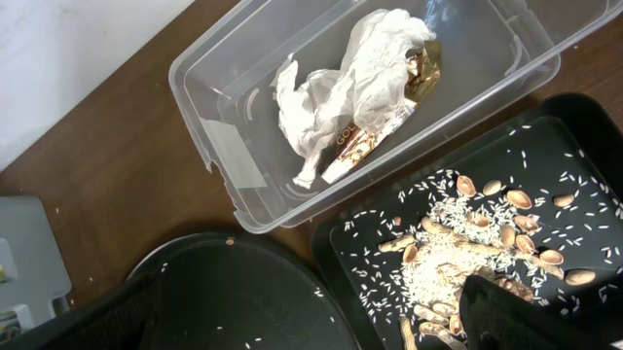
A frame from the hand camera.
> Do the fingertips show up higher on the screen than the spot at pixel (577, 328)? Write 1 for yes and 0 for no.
1.
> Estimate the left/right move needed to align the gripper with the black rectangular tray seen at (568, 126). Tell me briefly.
23.3 centimeters right, more or less.
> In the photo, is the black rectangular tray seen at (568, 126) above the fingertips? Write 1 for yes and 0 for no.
1.
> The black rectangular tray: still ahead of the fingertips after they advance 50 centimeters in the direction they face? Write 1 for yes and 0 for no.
0
